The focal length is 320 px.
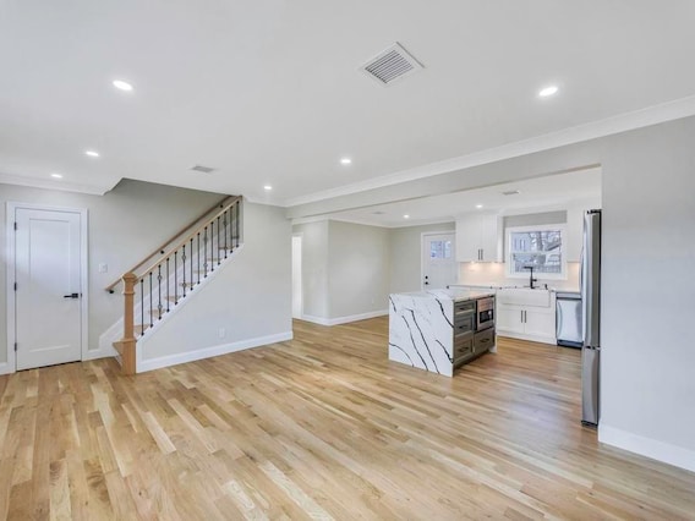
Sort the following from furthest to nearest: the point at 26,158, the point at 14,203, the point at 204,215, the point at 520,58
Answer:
the point at 204,215 > the point at 14,203 > the point at 26,158 > the point at 520,58

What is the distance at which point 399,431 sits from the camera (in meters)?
2.79

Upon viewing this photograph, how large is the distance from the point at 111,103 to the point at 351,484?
3.13 metres

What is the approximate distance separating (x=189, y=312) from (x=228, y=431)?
8.00 feet

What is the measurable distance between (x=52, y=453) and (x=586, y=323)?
455 centimetres

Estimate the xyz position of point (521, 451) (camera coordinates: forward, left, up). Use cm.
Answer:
(252, -134, -149)

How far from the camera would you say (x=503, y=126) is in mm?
2699

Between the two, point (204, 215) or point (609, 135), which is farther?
point (204, 215)

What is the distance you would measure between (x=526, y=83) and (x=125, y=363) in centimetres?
510

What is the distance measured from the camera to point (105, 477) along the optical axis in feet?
6.80

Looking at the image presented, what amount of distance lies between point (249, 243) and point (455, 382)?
377 centimetres

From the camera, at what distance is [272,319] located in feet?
18.7

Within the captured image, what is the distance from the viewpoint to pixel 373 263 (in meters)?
8.58

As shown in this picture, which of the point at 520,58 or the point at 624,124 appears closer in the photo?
the point at 520,58

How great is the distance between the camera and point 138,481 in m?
2.05

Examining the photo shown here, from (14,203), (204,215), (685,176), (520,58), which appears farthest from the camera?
(204,215)

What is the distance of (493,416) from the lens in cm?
309

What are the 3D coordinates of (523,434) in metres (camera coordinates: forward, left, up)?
(2.77, -1.49, -1.49)

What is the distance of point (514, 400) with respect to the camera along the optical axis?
3451 millimetres

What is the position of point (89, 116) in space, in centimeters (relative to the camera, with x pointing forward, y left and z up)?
(238, 203, 113)

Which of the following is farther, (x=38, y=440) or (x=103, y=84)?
(x=38, y=440)

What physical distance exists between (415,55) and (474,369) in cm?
396

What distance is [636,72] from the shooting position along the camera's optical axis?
199 centimetres
